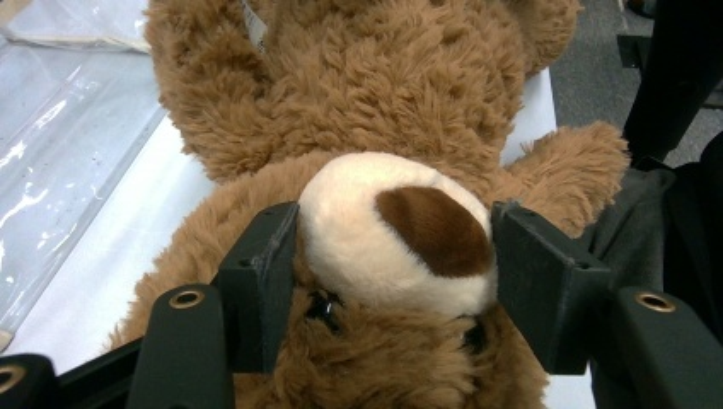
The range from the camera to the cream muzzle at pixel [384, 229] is 9.4 cm.
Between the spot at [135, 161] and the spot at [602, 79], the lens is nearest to the spot at [135, 161].
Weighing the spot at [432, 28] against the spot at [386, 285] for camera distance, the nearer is the spot at [386, 285].
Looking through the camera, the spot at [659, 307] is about 6.1 cm away.
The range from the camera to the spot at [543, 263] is 7.5 cm.
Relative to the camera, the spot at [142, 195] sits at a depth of 23.9 cm.
